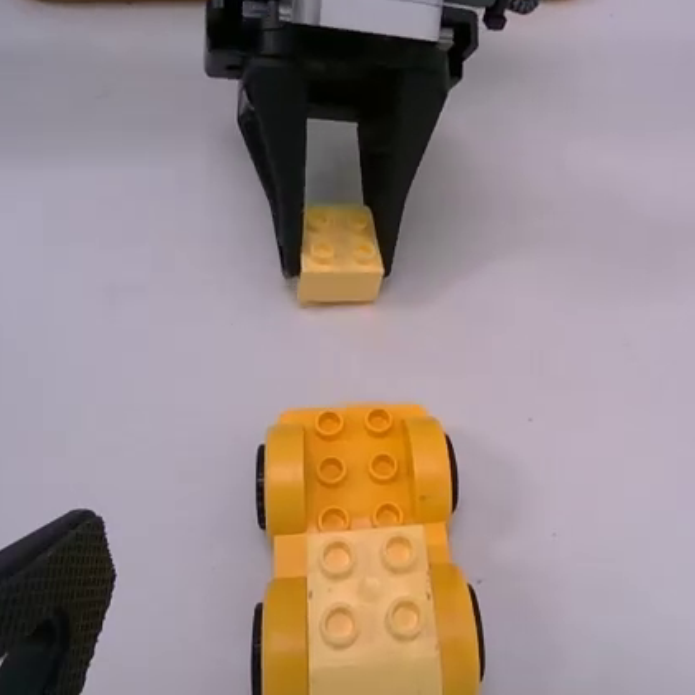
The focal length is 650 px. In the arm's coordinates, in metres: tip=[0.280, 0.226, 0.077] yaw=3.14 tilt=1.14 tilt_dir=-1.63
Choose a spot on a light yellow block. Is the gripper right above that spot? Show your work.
Light yellow block: pixel (373, 605)
Going straight down, the gripper lands at: (383, 656)
Gap right in the picture ≈ -0.003 m
Gap up in the picture ≈ 0.011 m
Picture right, in the arm's axes = (cos(yaw), sin(yaw)) = (cos(3.14), sin(3.14)) = (-1.000, 0.002)
Picture up, in the arm's axes = (-sin(yaw), cos(yaw)) = (-0.002, -1.000)
Move = gap right · picture right + gap up · picture up = -0.003 · (-1.000, 0.002) + 0.011 · (-0.002, -1.000) = (0.003, -0.011) m
Target = tip + move = (0.280, 0.226) + (0.003, -0.011) = (0.283, 0.215) m
Distance to move = √(0.003² + (-0.011)²) = 0.011 m
Lined up (within 0.02 m)? 0.011 < 0.02, so yes
